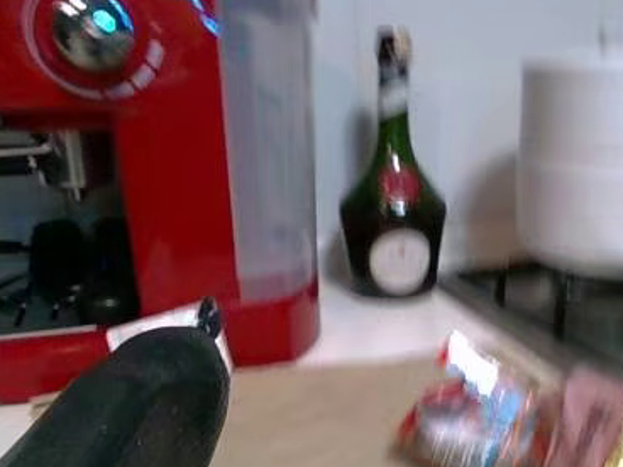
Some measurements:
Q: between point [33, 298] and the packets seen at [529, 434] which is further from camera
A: point [33, 298]
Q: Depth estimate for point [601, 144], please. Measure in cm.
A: 52.3 centimeters
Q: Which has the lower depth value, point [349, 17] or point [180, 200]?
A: point [180, 200]
